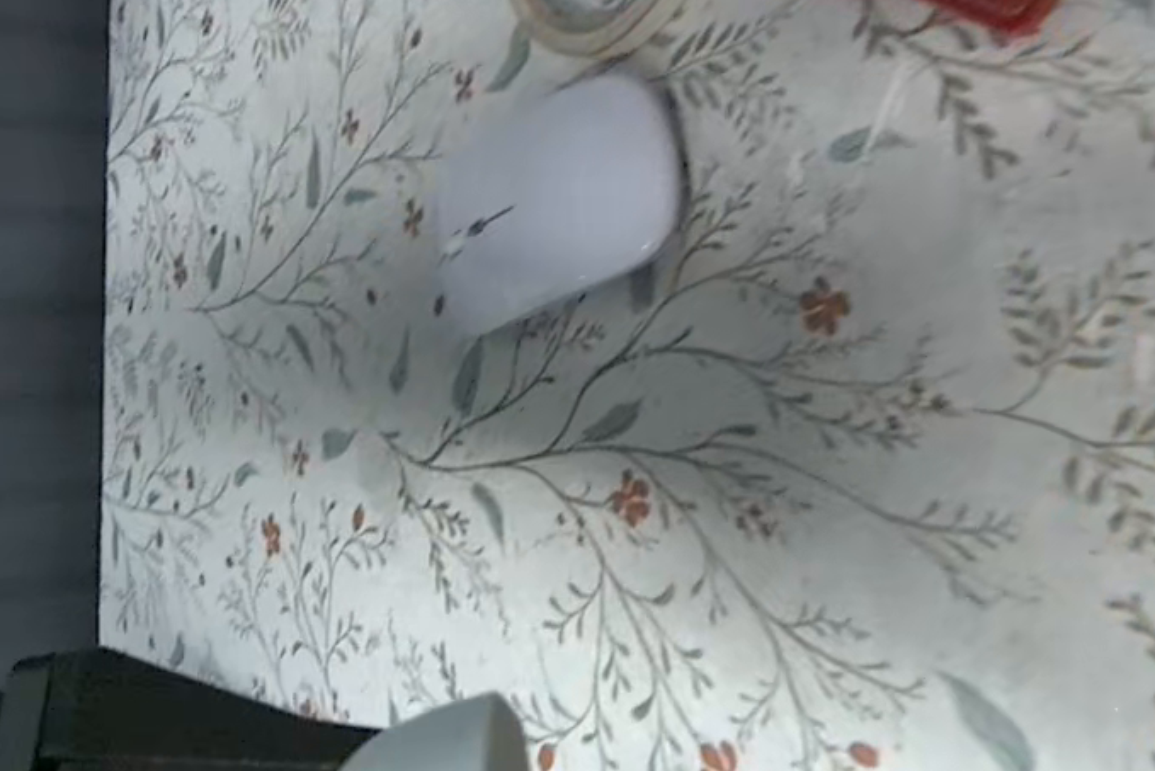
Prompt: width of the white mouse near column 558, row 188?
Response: 5.9 cm

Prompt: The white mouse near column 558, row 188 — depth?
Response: 33.3 cm

